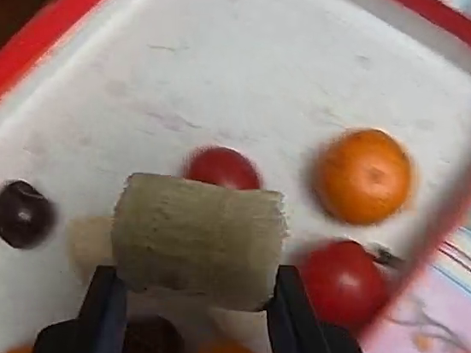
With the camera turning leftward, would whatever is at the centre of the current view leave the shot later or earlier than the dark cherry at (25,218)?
Earlier.
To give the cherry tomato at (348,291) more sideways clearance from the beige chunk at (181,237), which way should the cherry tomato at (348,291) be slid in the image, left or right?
Right.
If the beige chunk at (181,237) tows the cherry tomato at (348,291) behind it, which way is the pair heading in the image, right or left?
Left.
